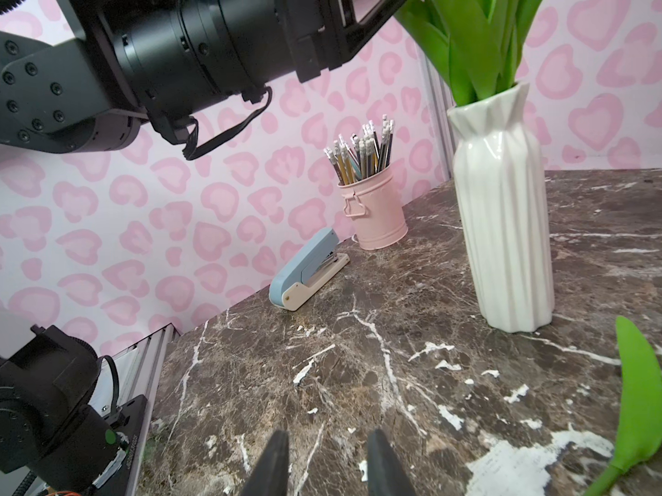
The Euclidean distance from the gripper fingertips to the pink pen cup is 43 cm.
Before approaching the white ribbed vase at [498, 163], the arm must first move 12 cm right and 6 cm up.
Seen from the wrist camera, the blue stapler is offset from the fingertips by 2 cm left.
The approach-axis offset between the TCP and the white ribbed vase is 16 cm.
